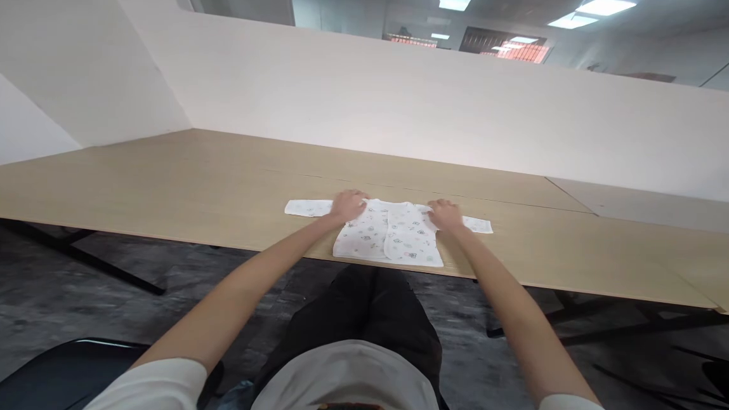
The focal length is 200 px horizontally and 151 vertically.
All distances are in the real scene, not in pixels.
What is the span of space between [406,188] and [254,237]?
49.5 cm

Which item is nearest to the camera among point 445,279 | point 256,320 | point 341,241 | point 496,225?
point 341,241

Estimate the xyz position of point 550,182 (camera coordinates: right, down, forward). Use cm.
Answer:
(95.4, -15.5, 92.3)

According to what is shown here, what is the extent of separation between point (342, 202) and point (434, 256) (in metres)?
0.262

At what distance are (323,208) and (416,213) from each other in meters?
0.264

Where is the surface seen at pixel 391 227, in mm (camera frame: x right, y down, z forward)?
(71, 76, 501)

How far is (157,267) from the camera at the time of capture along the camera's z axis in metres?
1.120

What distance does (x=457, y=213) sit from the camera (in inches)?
17.32

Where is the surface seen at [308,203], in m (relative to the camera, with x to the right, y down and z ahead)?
(-0.153, -0.002, 0.574)

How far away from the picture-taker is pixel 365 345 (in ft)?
1.215

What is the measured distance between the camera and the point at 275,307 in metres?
0.935

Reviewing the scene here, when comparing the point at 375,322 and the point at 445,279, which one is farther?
the point at 445,279

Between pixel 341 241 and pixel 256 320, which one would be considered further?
pixel 256 320

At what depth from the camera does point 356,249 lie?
43.3 centimetres

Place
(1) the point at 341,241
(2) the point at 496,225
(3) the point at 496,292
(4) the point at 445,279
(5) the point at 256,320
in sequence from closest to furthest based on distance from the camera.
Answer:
1. (3) the point at 496,292
2. (1) the point at 341,241
3. (2) the point at 496,225
4. (5) the point at 256,320
5. (4) the point at 445,279

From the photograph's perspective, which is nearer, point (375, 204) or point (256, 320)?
point (375, 204)

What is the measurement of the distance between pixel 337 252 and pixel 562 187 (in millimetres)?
1170

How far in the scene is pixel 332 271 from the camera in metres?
1.090

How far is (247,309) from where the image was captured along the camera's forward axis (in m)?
0.247

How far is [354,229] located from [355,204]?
0.297 ft

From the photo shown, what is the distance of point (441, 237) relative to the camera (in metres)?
0.481

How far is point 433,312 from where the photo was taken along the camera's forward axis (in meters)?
0.968

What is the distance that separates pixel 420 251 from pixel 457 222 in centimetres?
11.9
